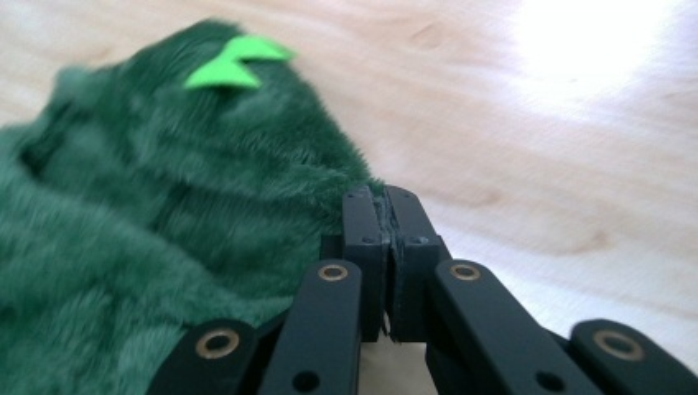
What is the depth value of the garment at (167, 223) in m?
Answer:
0.107
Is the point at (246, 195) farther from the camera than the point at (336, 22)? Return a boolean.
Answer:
false
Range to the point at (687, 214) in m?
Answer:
0.109
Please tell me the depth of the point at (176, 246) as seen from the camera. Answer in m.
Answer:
0.102
